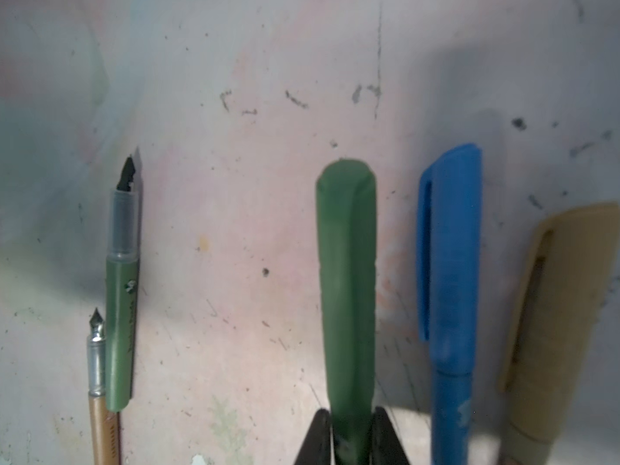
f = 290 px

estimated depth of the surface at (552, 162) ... 7 cm
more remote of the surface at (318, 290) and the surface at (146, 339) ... The surface at (146, 339)
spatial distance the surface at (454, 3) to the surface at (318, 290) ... 9 cm
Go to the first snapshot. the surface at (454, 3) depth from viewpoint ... 8 cm
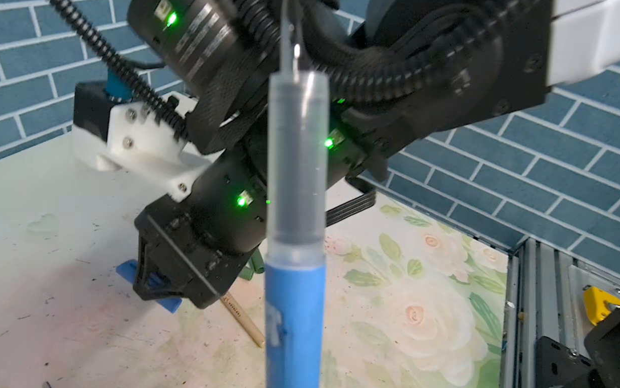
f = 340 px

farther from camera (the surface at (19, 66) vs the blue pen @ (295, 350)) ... The surface at (19, 66)
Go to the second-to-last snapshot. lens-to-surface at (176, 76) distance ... 13 cm
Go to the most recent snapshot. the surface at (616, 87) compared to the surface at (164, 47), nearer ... The surface at (164, 47)
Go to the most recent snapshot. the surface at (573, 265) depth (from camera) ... 56 cm
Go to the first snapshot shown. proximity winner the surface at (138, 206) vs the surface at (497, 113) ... The surface at (497, 113)
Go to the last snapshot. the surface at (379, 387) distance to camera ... 34 cm
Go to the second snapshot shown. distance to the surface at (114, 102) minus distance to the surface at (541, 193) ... -36 cm
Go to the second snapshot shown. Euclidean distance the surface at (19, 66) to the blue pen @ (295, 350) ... 57 cm
